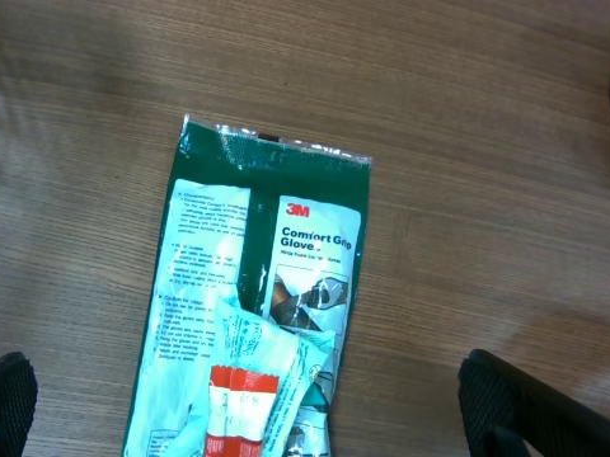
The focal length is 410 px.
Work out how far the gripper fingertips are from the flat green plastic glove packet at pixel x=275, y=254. Around 17.5 centimetres
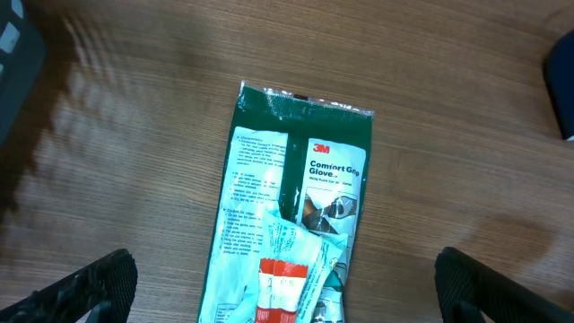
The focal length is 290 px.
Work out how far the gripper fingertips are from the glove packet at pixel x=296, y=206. Around 16.9 centimetres
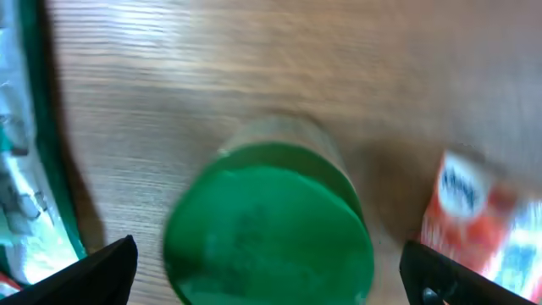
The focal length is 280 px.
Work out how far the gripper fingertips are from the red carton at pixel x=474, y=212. Around 9.1 centimetres
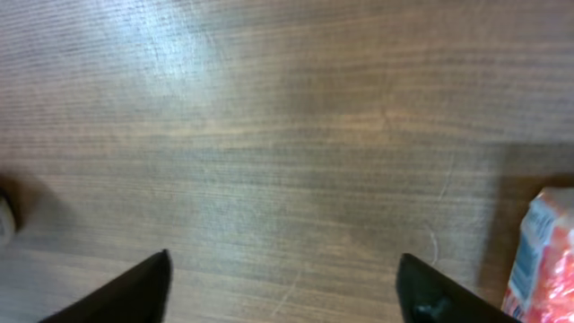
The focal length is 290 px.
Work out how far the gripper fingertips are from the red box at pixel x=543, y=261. Around 9.3 centimetres
